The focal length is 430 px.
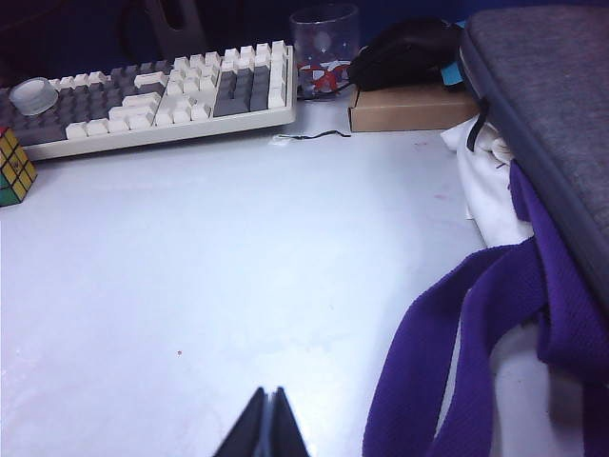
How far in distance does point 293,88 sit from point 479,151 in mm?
247

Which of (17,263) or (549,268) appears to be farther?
(17,263)

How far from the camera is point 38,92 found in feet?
1.629

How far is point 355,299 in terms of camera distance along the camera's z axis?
0.284 metres

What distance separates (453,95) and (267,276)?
269mm

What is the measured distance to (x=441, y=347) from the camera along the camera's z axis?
0.794ft

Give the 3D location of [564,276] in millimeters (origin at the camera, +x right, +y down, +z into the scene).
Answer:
(117, 23, 200)

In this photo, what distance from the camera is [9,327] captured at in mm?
305

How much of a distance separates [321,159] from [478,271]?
8.59 inches

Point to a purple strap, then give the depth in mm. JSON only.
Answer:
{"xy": [448, 324], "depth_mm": 252}

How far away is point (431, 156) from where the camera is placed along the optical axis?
15.93 inches

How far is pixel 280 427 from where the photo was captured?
3.25 inches

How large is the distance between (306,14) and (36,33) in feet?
1.323

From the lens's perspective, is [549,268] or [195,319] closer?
[549,268]

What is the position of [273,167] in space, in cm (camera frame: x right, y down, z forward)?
(-3.6, -6.0, 42.9)

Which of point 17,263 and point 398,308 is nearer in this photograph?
point 398,308

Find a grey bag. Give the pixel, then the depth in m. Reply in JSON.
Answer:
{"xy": [542, 115], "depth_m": 0.250}

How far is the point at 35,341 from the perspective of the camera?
0.956 feet

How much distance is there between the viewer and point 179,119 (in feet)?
1.491
